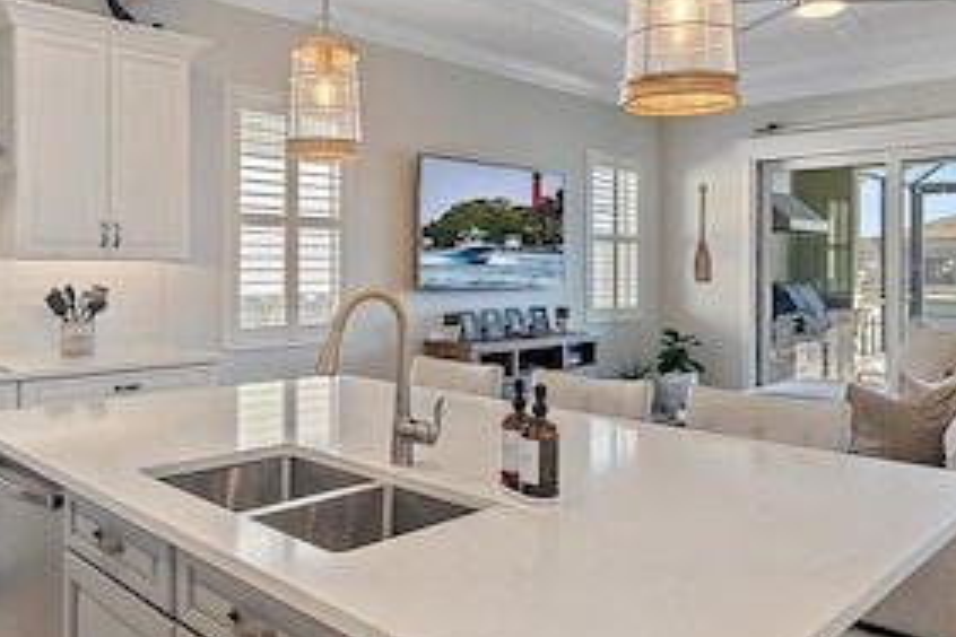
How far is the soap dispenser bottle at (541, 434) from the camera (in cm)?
161.6
